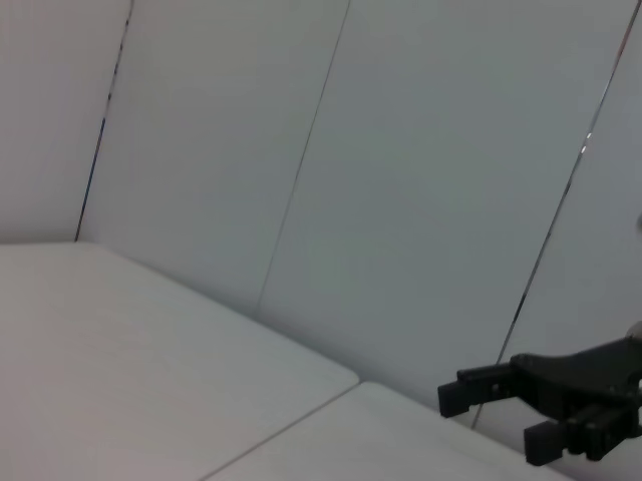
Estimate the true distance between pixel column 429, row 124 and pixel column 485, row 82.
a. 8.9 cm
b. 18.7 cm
a
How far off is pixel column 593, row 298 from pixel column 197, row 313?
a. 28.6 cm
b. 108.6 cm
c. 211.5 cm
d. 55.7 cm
d
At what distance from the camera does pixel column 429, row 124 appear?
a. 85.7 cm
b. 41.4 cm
a
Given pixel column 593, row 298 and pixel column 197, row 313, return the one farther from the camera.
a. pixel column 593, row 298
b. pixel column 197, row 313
b
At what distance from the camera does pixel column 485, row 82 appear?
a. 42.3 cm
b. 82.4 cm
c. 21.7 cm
b
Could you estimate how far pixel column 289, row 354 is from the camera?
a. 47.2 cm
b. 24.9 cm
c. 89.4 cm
c
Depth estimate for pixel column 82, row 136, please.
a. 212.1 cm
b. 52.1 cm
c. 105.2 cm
c
